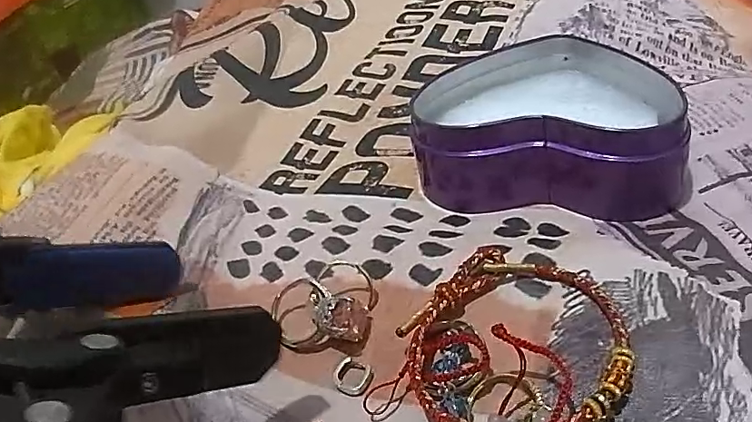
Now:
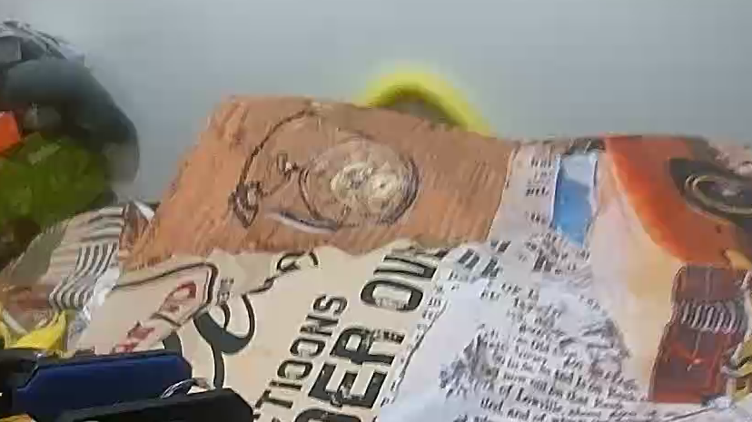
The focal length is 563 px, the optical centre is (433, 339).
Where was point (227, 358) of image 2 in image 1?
[329, 34]
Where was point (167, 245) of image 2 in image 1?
[234, 6]
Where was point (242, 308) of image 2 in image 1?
[340, 1]
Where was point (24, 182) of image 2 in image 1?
[59, 26]
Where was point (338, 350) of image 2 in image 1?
[448, 15]
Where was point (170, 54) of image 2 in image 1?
out of view
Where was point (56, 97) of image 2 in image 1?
out of view
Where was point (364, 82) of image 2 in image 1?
out of view
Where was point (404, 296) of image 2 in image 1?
out of view
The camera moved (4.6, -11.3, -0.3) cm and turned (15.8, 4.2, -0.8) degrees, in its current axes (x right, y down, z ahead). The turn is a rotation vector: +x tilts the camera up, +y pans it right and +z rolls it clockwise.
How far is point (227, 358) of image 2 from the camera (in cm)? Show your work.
Same point in image 1: (329, 34)
Lens distortion: too large to triangulate
Estimated depth ≈ 34.6 cm
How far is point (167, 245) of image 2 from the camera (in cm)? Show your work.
Same point in image 1: (234, 6)
Lens distortion: too large to triangulate
Estimated depth ≈ 57.2 cm
